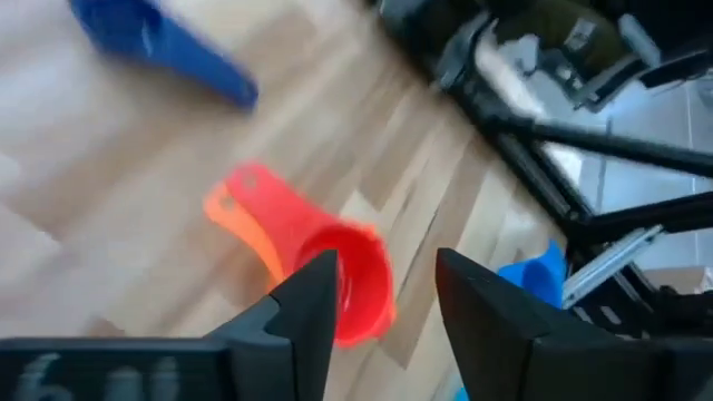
To line up on the red measuring cup seen at (x=355, y=277), the camera view shows the gripper should go down.
For alignment with the red measuring cup seen at (x=355, y=277), the direction of travel is left.
Along the tool axis, the red measuring cup seen at (x=355, y=277) sits beyond the tool tip by 14.1 centimeters.
